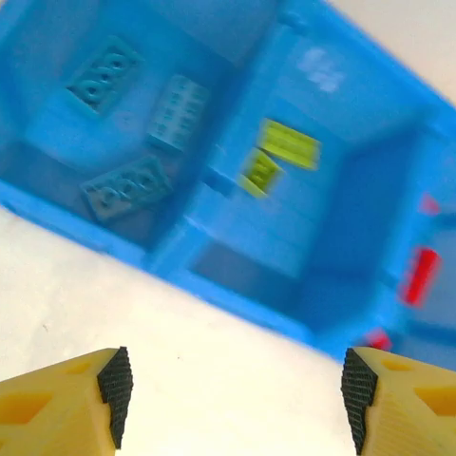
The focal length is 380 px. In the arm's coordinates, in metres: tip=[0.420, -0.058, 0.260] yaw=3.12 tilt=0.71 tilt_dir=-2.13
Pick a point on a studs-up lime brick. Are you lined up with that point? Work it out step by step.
Studs-up lime brick: pixel (282, 142)
Spot straight below the gripper: (119, 308)
Offset right in the image ≈ 0.149 m
Offset up in the image ≈ 0.158 m
Image right, in the arm's axes = (cos(yaw), sin(yaw)) = (cos(3.12), sin(3.12)) = (-1.000, 0.022)
Image up, in the arm's axes = (-sin(yaw), cos(yaw)) = (-0.022, -1.000)
Move = offset right × image right + offset up × image up = 0.149 × (-1.000, 0.022) + 0.158 × (-0.022, -1.000) = (-0.152, -0.155) m
New position = tip + move = (0.420, -0.058) + (-0.152, -0.155) = (0.268, -0.213) m
Distance to move = √((-0.152)² + (-0.155)²) = 0.217 m
Lined up (within 0.02 m)? 0.217 ≥ 0.02, so no
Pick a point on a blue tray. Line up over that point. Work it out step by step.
Blue tray: pixel (109, 119)
Spot straight below the gripper: (119, 308)
Offset right in the image ≈ -0.014 m
Offset up in the image ≈ 0.161 m
Image right, in the arm's axes = (cos(yaw), sin(yaw)) = (cos(3.12), sin(3.12)) = (-1.000, 0.022)
Image up, in the arm's axes = (-sin(yaw), cos(yaw)) = (-0.022, -1.000)
Move = offset right × image right + offset up × image up = -0.014 × (-1.000, 0.022) + 0.161 × (-0.022, -1.000) = (0.010, -0.161) m
New position = tip + move = (0.420, -0.058) + (0.010, -0.161) = (0.430, -0.219) m
Distance to move = √(0.010² + (-0.161)²) = 0.161 m
Already lined up (within 0.02 m)? 0.161 ≥ 0.02, so no
